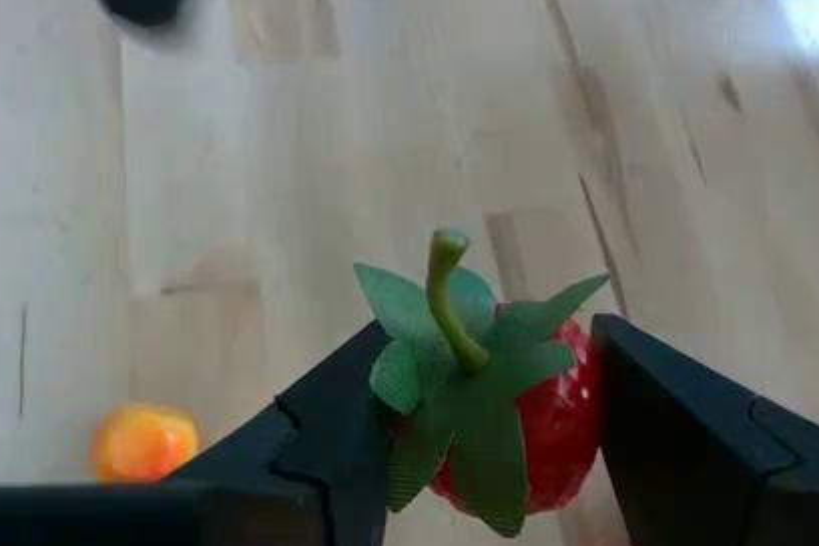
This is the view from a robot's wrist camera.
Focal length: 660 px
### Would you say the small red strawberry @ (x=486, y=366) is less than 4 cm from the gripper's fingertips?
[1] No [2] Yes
2

